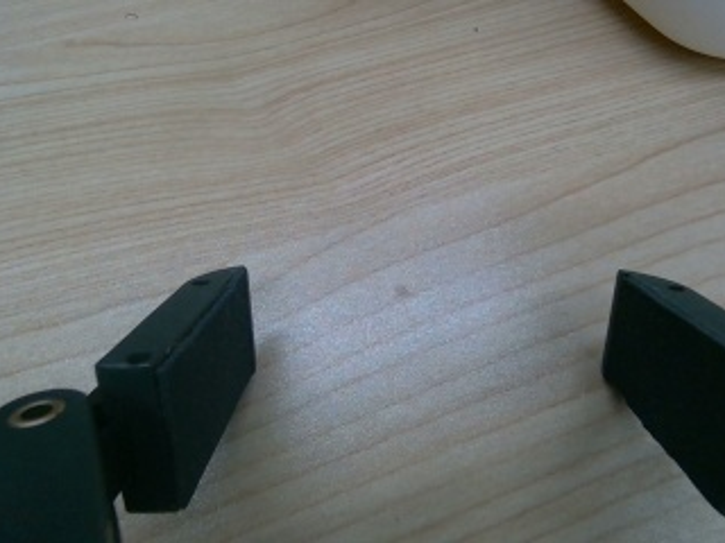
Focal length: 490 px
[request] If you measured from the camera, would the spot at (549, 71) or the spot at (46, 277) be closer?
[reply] spot at (46, 277)
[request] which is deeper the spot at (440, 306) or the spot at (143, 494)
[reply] spot at (440, 306)
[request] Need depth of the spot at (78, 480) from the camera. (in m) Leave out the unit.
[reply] 0.053
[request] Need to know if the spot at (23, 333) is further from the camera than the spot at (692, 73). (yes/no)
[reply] No
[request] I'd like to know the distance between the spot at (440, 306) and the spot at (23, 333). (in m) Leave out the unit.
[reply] 0.092
